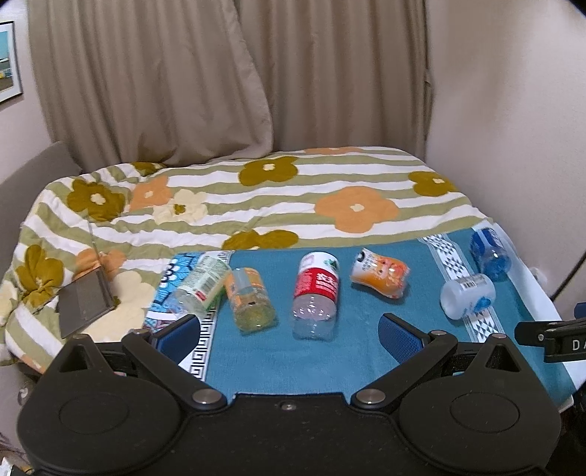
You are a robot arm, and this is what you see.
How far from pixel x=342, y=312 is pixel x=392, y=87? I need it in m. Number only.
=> 1.395
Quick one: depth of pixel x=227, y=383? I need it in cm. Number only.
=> 32.3
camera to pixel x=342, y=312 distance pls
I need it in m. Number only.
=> 0.401
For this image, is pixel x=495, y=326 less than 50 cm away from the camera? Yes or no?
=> yes
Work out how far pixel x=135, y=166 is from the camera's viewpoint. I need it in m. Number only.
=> 1.368
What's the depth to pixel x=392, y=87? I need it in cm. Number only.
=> 130.4
